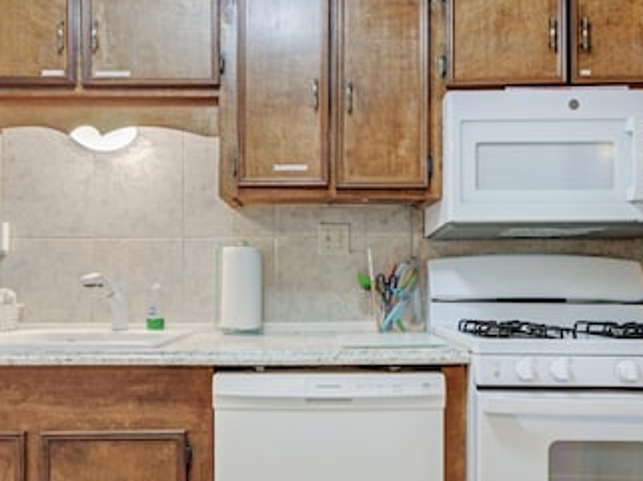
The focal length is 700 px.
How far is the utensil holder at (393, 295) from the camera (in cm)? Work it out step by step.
Edge pixels: (398, 262), (398, 332)
Physical size: about 25.0 cm
Size in pixels = 332 - 262 = 70 px
Distance = focal length * physical size / size in pixels = 700 * 25.0 / 70 = 250.0 cm
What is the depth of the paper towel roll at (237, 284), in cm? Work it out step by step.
Edge pixels: (241, 245), (240, 333)
Physical size: about 30.5 cm
Size in pixels = sqrt((241 - 240)^2 + (333 - 245)^2) = 88 px
Distance = focal length * physical size / size in pixels = 700 * 30.5 / 88 = 242.6 cm
